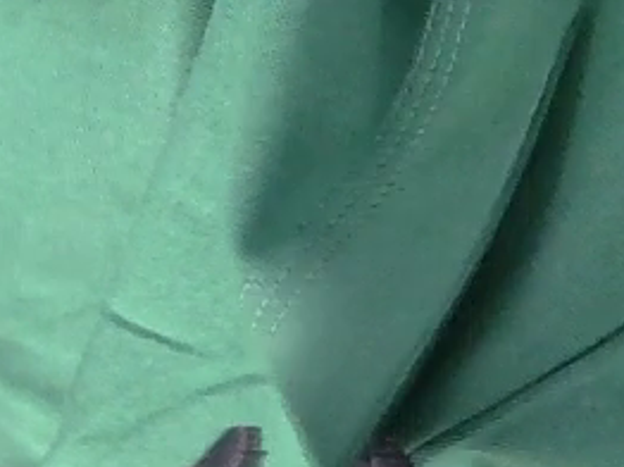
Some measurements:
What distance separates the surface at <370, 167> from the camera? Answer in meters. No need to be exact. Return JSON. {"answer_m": 0.15}
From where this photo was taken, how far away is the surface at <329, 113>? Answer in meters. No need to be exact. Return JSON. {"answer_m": 0.15}
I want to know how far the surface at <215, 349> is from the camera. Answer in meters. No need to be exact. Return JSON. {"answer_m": 0.19}
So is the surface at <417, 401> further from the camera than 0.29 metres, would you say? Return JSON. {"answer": false}
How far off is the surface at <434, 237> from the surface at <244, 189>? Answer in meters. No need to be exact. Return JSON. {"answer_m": 0.03}
